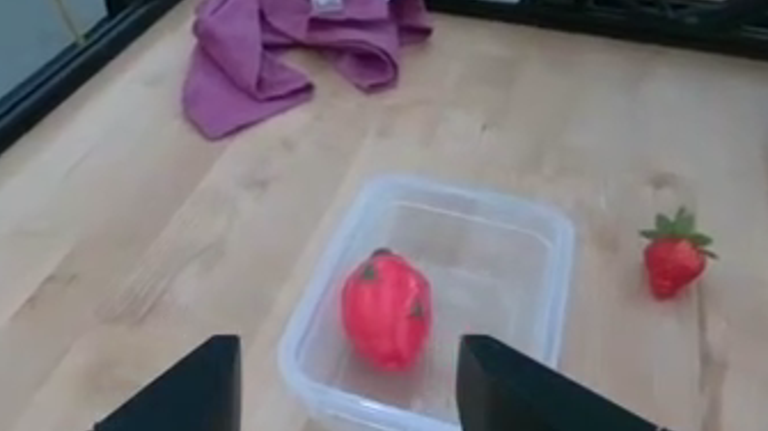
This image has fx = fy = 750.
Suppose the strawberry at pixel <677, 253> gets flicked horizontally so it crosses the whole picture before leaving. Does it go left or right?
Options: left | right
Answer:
left
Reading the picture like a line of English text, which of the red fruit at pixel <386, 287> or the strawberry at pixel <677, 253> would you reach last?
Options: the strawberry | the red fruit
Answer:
the strawberry
